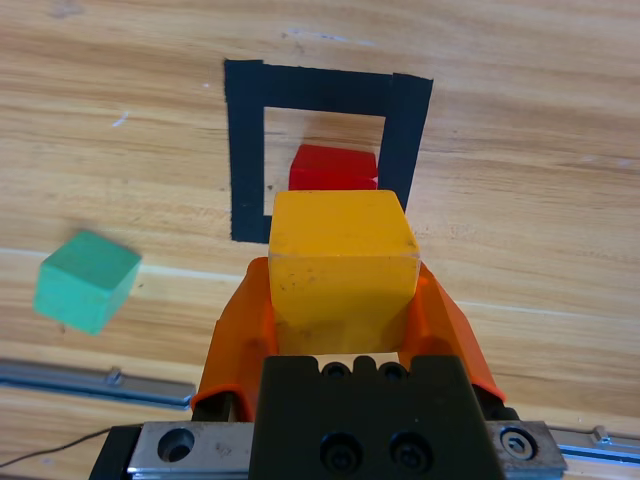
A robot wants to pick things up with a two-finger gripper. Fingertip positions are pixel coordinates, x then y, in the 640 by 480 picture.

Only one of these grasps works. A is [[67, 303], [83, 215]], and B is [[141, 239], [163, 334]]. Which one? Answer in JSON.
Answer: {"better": "A", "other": "slips"}

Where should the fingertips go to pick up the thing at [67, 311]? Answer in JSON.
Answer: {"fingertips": [[50, 250], [145, 295]]}

